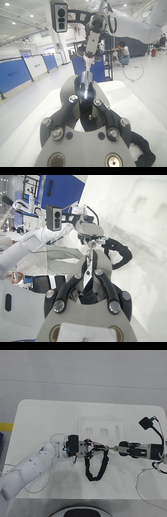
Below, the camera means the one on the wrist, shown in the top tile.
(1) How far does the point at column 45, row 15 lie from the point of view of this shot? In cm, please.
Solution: 416.4cm from the camera.
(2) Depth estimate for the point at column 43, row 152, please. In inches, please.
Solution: Somewhere near 2.1in.
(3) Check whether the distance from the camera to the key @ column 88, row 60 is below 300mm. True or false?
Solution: true
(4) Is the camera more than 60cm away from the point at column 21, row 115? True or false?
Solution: true
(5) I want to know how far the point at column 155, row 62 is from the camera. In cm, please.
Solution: 268.3cm or so.
